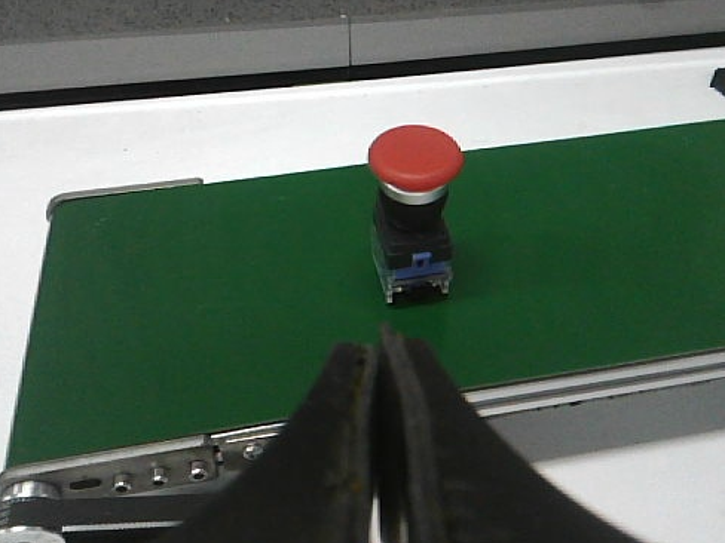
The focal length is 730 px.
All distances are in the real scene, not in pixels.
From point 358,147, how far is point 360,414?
1.426 feet

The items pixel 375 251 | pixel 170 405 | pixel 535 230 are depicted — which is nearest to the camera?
pixel 170 405

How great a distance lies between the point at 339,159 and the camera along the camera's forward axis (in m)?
0.507

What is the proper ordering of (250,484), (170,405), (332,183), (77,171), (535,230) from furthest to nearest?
(77,171) → (332,183) → (535,230) → (170,405) → (250,484)

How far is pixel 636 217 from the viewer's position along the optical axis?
36.7 cm

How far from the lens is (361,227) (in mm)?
365

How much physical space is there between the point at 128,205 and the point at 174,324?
8.6 cm

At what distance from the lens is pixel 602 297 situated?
1.091 ft

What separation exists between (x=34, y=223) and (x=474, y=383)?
0.312 metres

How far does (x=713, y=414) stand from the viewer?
0.354 metres

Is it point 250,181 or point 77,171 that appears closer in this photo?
point 250,181

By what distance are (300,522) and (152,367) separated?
0.257m

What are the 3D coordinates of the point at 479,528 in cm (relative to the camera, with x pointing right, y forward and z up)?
(1.1, 6.8, -2.3)

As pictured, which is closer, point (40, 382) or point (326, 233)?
point (40, 382)

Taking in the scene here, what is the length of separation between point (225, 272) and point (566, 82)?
0.345 meters

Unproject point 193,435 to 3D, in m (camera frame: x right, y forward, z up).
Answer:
(-0.065, 0.290, -0.063)

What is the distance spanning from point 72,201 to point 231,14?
207 millimetres

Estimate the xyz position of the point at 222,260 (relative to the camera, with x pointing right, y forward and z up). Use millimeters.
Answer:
(-68, 353, 5)

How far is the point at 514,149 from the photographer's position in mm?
405

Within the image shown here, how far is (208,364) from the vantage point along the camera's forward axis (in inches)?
12.29

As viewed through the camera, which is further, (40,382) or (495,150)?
(495,150)

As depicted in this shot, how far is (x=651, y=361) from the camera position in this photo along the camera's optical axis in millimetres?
312

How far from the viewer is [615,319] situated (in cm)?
32.4
